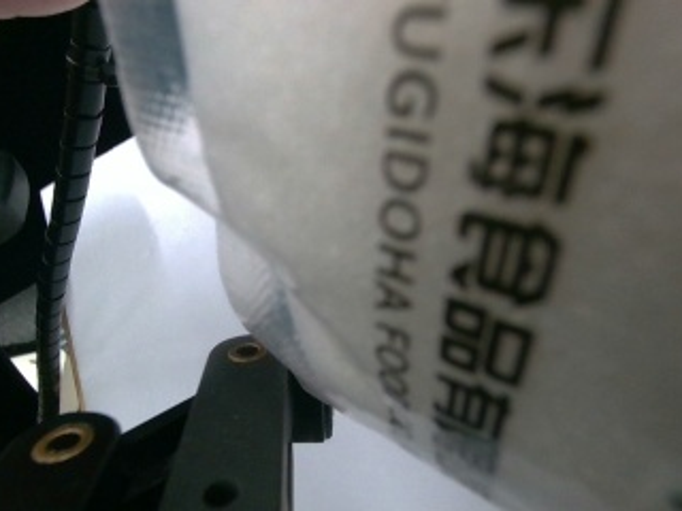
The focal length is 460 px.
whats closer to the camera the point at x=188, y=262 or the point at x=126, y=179 The point at x=188, y=262
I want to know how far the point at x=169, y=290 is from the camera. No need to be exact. 28 centimetres
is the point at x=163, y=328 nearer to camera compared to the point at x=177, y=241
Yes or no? Yes
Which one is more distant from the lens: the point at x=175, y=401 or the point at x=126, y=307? The point at x=126, y=307
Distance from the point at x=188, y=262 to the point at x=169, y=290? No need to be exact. 2 centimetres
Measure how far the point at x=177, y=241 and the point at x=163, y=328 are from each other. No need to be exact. 7 centimetres
